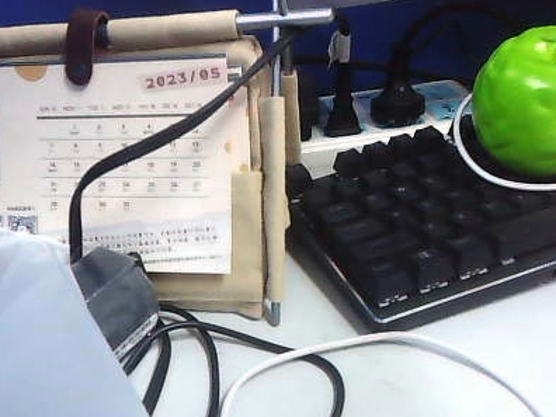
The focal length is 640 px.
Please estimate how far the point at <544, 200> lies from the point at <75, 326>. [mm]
262 millimetres.

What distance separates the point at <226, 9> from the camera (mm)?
533 millimetres.

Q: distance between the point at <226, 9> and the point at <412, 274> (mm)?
300 millimetres.

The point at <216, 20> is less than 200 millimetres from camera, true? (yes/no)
No.

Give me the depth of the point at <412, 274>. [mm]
334 millimetres.

